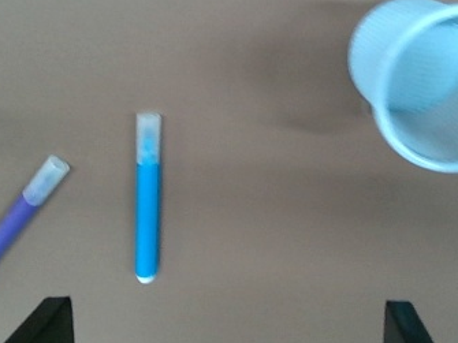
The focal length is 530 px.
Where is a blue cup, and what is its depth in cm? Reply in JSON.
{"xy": [453, 77], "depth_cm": 36.5}
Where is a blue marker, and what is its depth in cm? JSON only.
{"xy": [146, 122], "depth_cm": 36.9}
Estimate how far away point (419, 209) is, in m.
0.403
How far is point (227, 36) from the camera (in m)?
0.356
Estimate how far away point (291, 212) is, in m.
0.399
